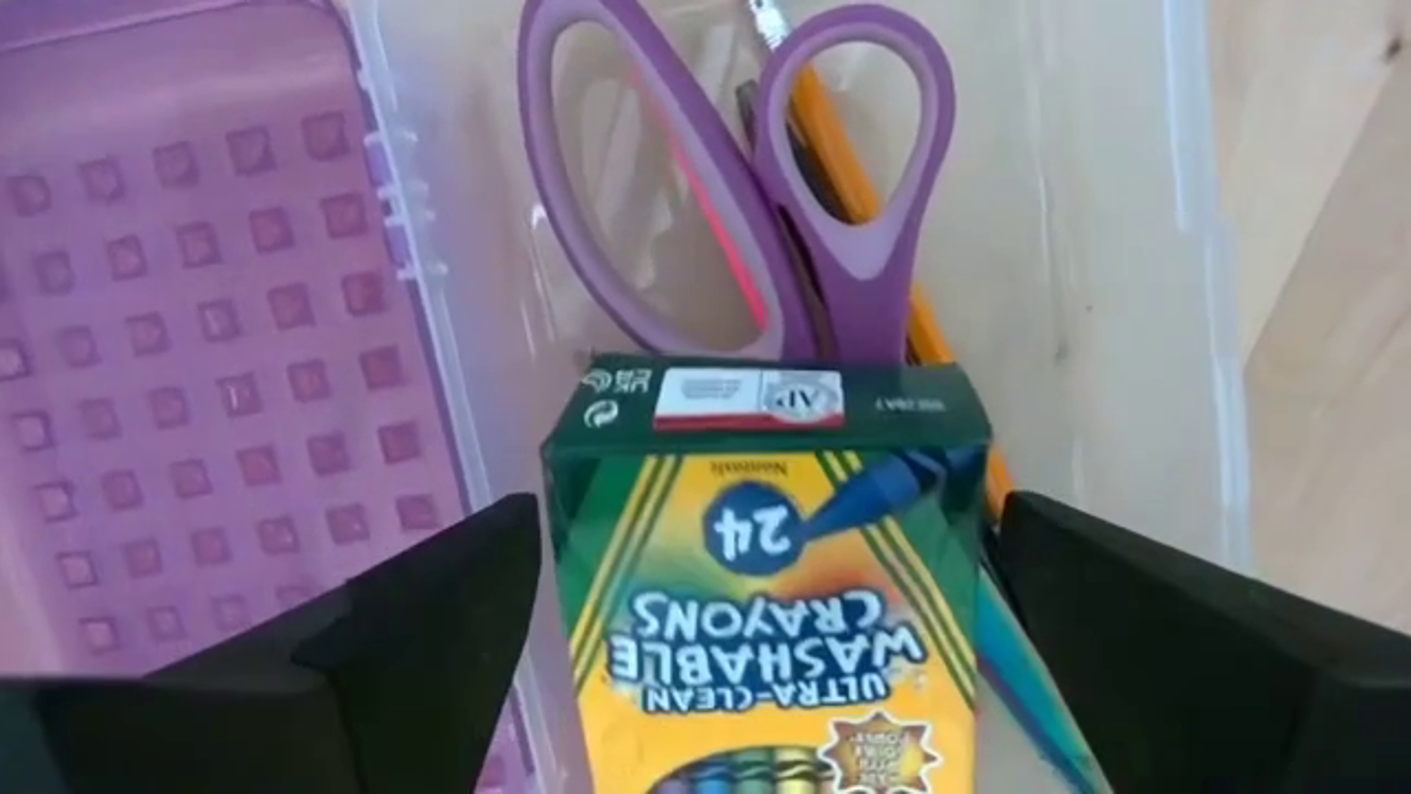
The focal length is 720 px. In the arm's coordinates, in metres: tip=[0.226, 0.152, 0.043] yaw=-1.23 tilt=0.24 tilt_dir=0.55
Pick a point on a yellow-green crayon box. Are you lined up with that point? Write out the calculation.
Yellow-green crayon box: pixel (766, 486)
Where the gripper would land: (777, 529)
Gap right in the image ≈ -0.002 m
Gap up in the image ≈ 0.007 m
Image right, in the arm's axes = (cos(yaw), sin(yaw)) = (cos(-1.23), sin(-1.23)) = (0.334, -0.942)
Image up, in the arm's axes = (-sin(yaw), cos(yaw)) = (0.942, 0.334)
Move = gap right · image right + gap up · image up = -0.002 · (0.334, -0.942) + 0.007 · (0.942, 0.334) = (0.006, 0.004) m
Goal = tip + move = (0.226, 0.152) + (0.006, 0.004) = (0.232, 0.156) m
Distance to move = √(0.006² + 0.004²) = 0.007 m
Lined up (within 0.02 m)? 0.007 < 0.02, so yes
